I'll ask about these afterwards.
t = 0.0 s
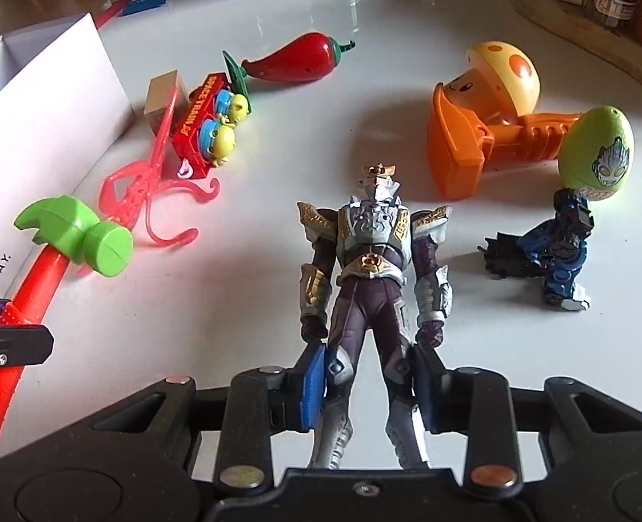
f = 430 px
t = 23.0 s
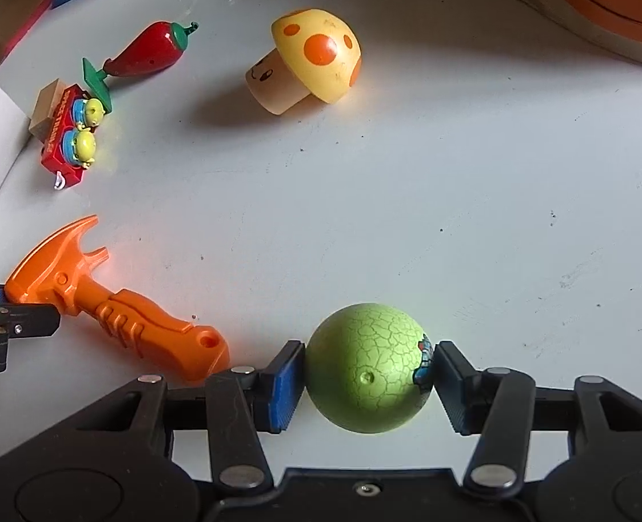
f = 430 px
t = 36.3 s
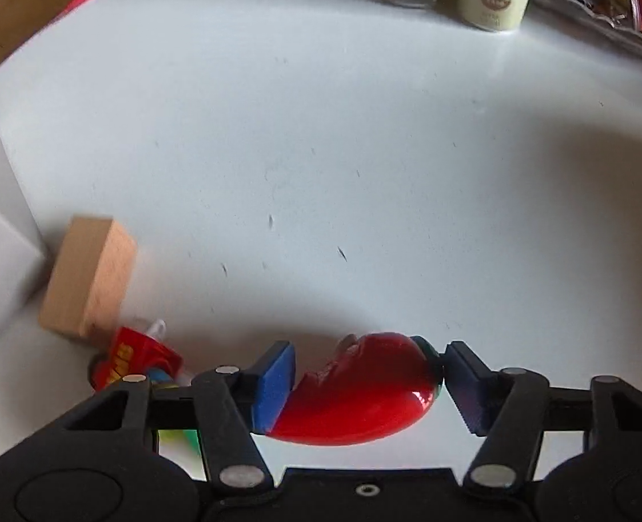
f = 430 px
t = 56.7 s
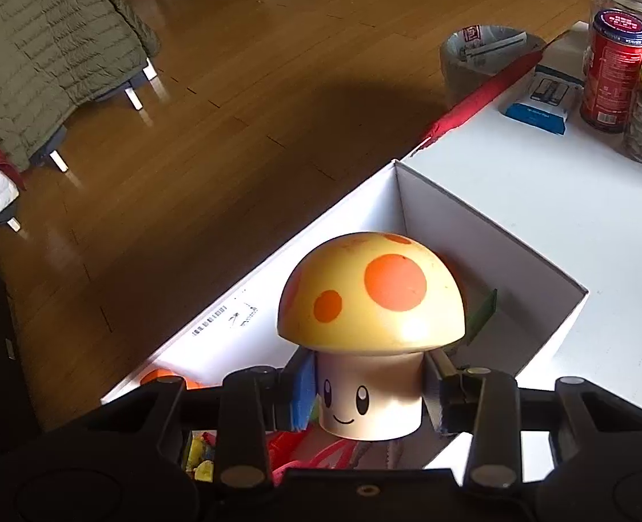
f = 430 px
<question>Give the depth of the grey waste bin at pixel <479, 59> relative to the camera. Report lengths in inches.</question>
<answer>26.4</answer>
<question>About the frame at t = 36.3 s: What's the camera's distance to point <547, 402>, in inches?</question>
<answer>3.0</answer>
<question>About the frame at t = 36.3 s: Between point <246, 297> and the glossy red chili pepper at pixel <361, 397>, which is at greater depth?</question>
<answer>point <246, 297></answer>
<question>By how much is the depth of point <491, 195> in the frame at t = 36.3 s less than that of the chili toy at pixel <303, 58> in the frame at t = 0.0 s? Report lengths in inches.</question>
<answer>4.1</answer>
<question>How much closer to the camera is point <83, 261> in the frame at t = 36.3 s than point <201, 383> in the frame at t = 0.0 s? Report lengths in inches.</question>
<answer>1.4</answer>
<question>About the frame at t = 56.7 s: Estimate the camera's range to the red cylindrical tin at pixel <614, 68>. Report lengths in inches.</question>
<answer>15.1</answer>
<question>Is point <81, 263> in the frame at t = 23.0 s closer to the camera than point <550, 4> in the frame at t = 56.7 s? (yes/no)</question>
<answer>yes</answer>
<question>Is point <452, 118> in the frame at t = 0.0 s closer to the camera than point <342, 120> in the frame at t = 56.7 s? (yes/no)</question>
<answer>yes</answer>
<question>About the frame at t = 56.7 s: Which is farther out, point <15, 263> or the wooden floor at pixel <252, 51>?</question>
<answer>wooden floor at pixel <252, 51></answer>
